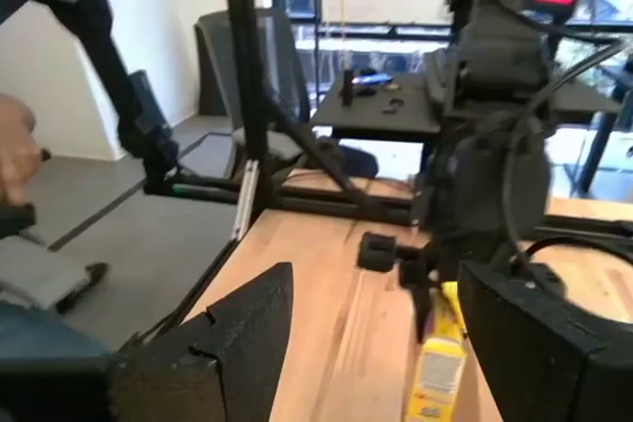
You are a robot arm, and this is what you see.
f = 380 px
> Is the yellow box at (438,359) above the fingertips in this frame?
No.
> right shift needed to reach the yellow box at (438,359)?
Yes.
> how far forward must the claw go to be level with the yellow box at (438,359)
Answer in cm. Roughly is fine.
17 cm.
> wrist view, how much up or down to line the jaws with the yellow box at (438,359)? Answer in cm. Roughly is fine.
18 cm down.
